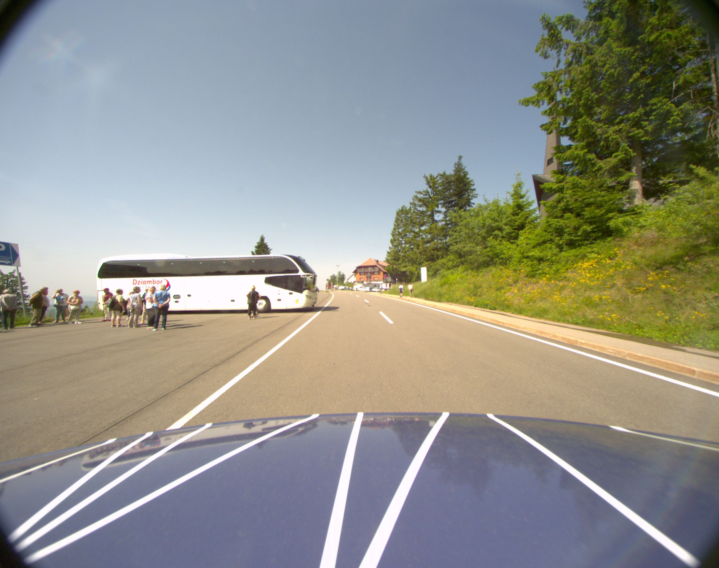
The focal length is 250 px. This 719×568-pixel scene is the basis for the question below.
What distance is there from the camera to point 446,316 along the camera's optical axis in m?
12.4

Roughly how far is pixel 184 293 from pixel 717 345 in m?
20.2

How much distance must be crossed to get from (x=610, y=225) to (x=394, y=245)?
46601 millimetres

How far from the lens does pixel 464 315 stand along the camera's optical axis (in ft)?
39.7

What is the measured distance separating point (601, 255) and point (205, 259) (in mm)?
20200

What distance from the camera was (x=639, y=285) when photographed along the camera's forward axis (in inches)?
345

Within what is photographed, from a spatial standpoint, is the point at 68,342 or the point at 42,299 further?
the point at 42,299

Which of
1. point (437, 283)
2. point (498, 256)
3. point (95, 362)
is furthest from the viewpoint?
point (437, 283)

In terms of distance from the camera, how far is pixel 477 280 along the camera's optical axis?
65.1 ft

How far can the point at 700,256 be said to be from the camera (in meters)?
7.91

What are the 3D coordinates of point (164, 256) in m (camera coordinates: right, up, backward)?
(-11.77, 1.84, -15.17)

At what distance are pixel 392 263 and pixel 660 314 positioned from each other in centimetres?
4875

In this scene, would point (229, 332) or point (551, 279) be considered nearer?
point (229, 332)

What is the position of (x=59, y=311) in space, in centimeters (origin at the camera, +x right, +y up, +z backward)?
(-1466, -118, -1229)

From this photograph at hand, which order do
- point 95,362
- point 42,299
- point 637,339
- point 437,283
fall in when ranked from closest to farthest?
point 95,362 < point 637,339 < point 42,299 < point 437,283

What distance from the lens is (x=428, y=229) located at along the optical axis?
45614mm

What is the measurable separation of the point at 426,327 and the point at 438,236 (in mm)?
38755

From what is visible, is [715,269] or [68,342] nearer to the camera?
[715,269]

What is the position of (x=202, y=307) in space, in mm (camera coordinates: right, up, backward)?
(-9146, -1209, -14602)

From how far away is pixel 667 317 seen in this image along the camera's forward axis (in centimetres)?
699

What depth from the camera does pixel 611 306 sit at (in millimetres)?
8637

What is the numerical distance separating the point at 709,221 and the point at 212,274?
67.3ft

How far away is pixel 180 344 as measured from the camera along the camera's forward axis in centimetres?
766
